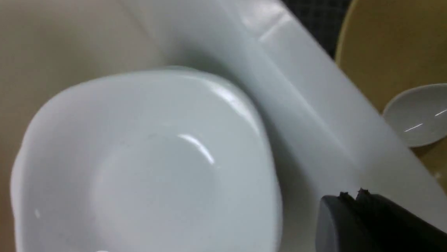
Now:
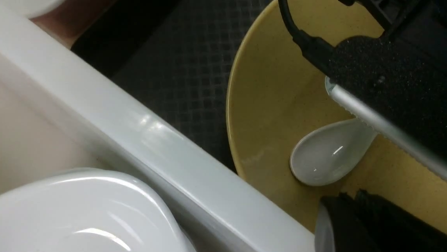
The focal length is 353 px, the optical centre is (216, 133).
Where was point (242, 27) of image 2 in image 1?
out of view
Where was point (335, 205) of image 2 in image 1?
on the gripper
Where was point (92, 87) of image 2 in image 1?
out of view
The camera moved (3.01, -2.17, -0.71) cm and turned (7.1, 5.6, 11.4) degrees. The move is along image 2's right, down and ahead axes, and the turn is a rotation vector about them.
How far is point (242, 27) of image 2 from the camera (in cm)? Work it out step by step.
Match in image 1: out of view, so can't triangulate
Depth ≈ 32.3 cm
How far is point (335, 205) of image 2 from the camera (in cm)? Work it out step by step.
Match in image 1: it moves with the camera, so can't triangulate
Depth ≈ 10.5 cm
